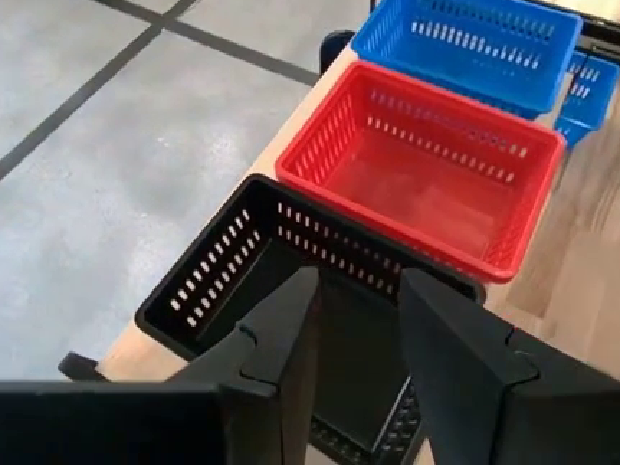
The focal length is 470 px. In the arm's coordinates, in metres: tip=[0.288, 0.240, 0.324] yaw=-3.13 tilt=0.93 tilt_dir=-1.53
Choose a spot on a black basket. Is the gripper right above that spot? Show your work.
Black basket: pixel (272, 232)
Spot straight below the gripper: (359, 427)
Offset right in the image: about -0.057 m
Offset up in the image: about 0.123 m
Image right, in the arm's axes = (cos(yaw), sin(yaw)) = (cos(-3.13), sin(-3.13)) = (-1.000, -0.012)
Image up, in the arm's axes = (-sin(yaw), cos(yaw)) = (0.012, -1.000)
Move = offset right * image right + offset up * image up = -0.057 * (-1.000, -0.012) + 0.123 * (0.012, -1.000) = (0.058, -0.122) m
Target = tip + move = (0.288, 0.240) + (0.058, -0.122) = (0.346, 0.118) m
Length of the move = sqrt(0.058^2 + (-0.122)^2) = 0.135 m
Lined up (within 0.02 m)? 0.135 >= 0.02, so no
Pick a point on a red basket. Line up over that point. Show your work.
Red basket: pixel (432, 167)
Spot straight below the gripper: (359, 427)
Offset right in the image: about 0.067 m
Offset up in the image: about 0.194 m
Image right, in the arm's axes = (cos(yaw), sin(yaw)) = (cos(-3.13), sin(-3.13)) = (-1.000, -0.012)
Image up, in the arm's axes = (-sin(yaw), cos(yaw)) = (0.012, -1.000)
Move = offset right * image right + offset up * image up = 0.067 * (-1.000, -0.012) + 0.194 * (0.012, -1.000) = (-0.065, -0.195) m
Target = tip + move = (0.288, 0.240) + (-0.065, -0.195) = (0.223, 0.045) m
Length of the move = sqrt((-0.065)^2 + (-0.195)^2) = 0.206 m
Lined up already (within 0.02 m)? 0.206 >= 0.02, so no
